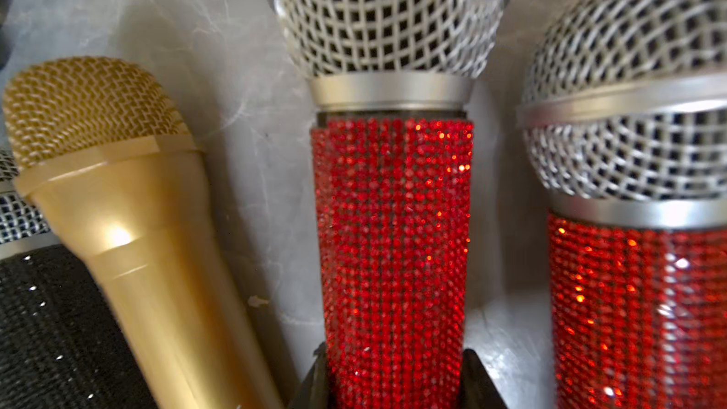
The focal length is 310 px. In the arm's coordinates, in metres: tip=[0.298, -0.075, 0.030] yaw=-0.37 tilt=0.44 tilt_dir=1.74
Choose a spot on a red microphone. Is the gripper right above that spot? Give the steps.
Red microphone: pixel (394, 223)
Going straight down, the gripper lands at: (390, 366)
Error right in the picture ≈ 0.006 m
Error up in the picture ≈ 0.046 m
Picture right, in the arm's axes = (cos(yaw), sin(yaw)) = (cos(-0.37), sin(-0.37)) = (0.932, -0.362)
Picture up, in the arm's axes = (-sin(yaw), cos(yaw)) = (0.362, 0.932)
Move = error right × picture right + error up × picture up = 0.006 × (0.932, -0.362) + 0.046 × (0.362, 0.932) = (0.022, 0.041) m
New position = tip + move = (0.298, -0.075) + (0.022, 0.041) = (0.320, -0.034) m
Length of the move = √(0.022² + 0.041²) = 0.047 m
Lined up (within 0.02 m)? 0.047 ≥ 0.02, so no
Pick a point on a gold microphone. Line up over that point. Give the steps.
Gold microphone: pixel (141, 223)
Going straight down, the gripper lands at: (390, 366)
Error right in the picture ≈ -0.075 m
Error up in the picture ≈ 0.039 m
Picture right, in the arm's axes = (cos(yaw), sin(yaw)) = (cos(-0.37), sin(-0.37)) = (0.932, -0.362)
Picture up, in the arm's axes = (-sin(yaw), cos(yaw)) = (0.362, 0.932)
Move = error right × picture right + error up × picture up = -0.075 × (0.932, -0.362) + 0.039 × (0.362, 0.932) = (-0.056, 0.063) m
New position = tip + move = (0.298, -0.075) + (-0.056, 0.063) = (0.242, -0.012) m
Length of the move = √((-0.056)² + 0.063²) = 0.084 m
Lined up to begin with (within 0.02 m)? 0.084 ≥ 0.02, so no
